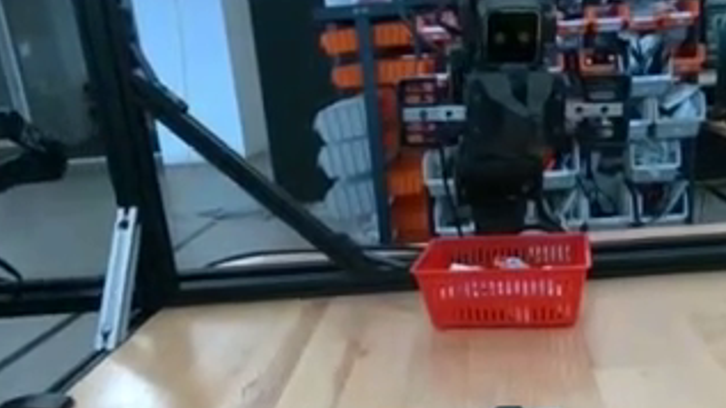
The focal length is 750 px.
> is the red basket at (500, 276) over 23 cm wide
No
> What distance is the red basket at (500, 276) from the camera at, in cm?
64.4 cm
